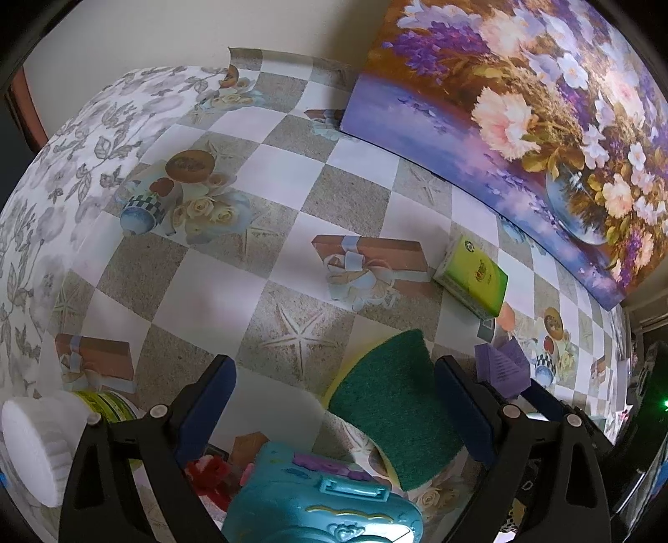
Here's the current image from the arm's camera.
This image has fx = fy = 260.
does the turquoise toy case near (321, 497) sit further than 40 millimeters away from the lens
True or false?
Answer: True.
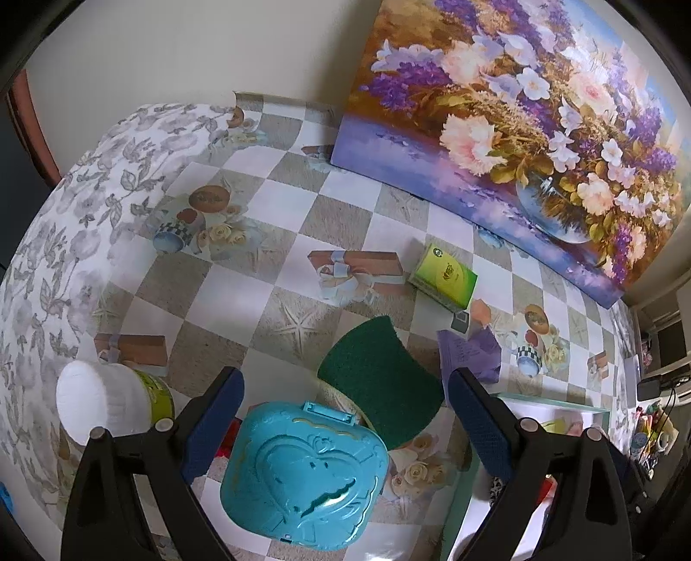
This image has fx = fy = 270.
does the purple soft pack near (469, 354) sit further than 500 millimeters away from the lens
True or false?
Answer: False.
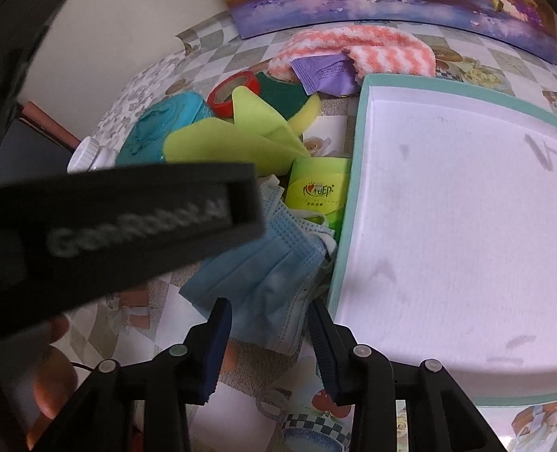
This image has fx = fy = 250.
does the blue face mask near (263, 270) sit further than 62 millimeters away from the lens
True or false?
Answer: True.
